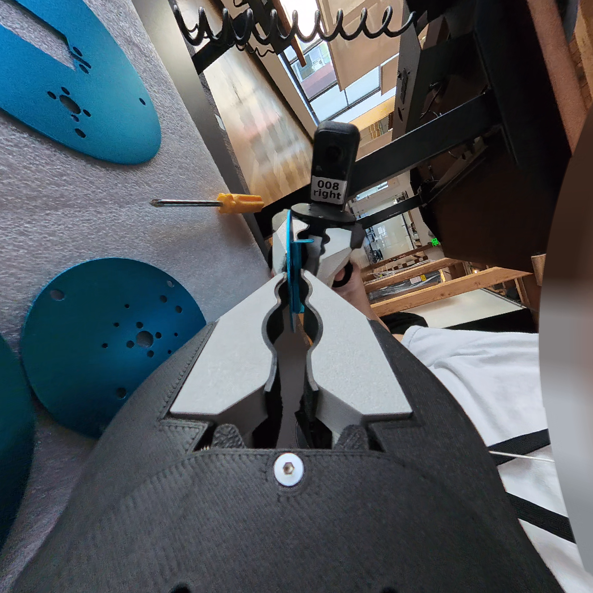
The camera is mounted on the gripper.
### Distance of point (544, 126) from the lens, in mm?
Somewhere near 438 millimeters.

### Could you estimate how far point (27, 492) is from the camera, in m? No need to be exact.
0.07 meters, roughly.

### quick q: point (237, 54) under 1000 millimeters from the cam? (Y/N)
N

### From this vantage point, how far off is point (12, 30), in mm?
The depth is 109 millimeters.

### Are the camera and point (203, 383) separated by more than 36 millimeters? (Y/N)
Y

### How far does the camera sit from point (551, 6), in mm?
Roughly 382 millimeters from the viewpoint.

